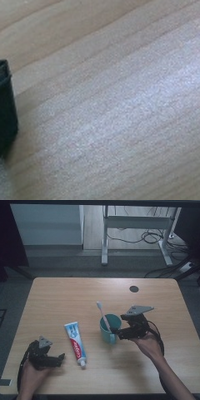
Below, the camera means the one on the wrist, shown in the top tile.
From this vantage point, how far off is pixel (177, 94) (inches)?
~3.9 inches
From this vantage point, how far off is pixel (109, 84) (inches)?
~4.1 inches
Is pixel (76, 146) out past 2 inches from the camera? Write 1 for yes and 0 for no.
1
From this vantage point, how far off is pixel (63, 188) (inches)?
~3.7 inches
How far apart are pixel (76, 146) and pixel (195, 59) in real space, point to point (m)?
~0.051 metres
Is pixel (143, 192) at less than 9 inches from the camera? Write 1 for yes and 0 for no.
1
